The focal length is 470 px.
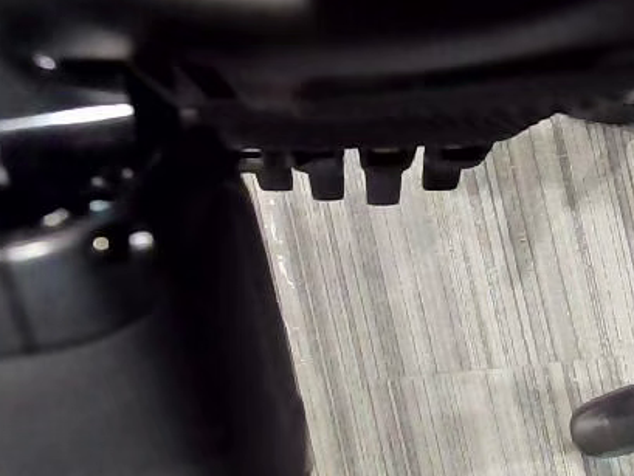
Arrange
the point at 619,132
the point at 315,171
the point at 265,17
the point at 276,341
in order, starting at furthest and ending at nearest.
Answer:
the point at 619,132 → the point at 315,171 → the point at 276,341 → the point at 265,17

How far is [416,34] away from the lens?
0.163 feet

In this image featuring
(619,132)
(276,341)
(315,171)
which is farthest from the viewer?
(619,132)

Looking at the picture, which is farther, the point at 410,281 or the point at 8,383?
the point at 410,281

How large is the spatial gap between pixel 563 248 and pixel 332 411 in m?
0.396

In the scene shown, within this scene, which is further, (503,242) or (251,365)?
(503,242)

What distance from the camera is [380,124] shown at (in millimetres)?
64

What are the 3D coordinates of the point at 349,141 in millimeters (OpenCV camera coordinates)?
(5, -14, 69)

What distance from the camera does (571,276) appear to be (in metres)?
0.549

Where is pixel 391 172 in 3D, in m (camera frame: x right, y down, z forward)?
(0.019, -0.016, 0.117)

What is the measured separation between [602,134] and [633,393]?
28.9 cm

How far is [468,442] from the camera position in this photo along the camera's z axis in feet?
2.047

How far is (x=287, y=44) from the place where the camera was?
5.0 centimetres

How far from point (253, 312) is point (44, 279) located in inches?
1.01

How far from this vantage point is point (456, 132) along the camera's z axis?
6.9 centimetres

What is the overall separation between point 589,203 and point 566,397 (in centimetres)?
23.6

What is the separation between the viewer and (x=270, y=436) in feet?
0.212

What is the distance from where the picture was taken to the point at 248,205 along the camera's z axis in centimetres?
6.6

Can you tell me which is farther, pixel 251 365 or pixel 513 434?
pixel 513 434

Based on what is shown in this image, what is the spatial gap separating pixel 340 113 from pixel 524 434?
652mm

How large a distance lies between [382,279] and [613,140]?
31.0 cm

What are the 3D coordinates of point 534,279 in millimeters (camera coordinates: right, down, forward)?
(261, 51, 565)

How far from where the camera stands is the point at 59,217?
0.158 ft
